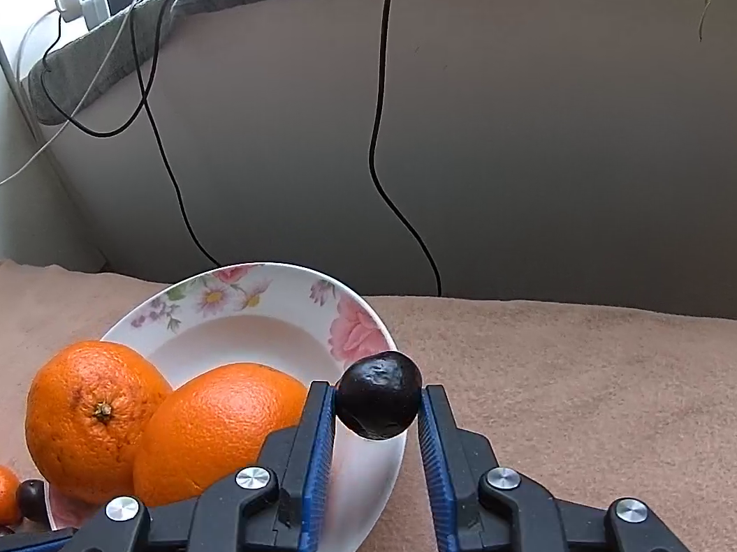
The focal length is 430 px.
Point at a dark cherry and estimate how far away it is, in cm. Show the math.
Location: (378, 396)
Endpoints: (335, 395), (420, 395)
Apparent size = 420 − 335 = 85 px
Real size ≈ 2.3 cm
Distance from the camera = focal length × real size ÷ apparent size = 430 × 2.3 ÷ 85 = 11.6 cm
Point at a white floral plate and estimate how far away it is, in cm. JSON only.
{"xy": [297, 321], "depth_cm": 20.4}
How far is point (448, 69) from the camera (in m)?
0.263
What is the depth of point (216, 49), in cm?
29.1
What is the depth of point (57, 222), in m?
0.494
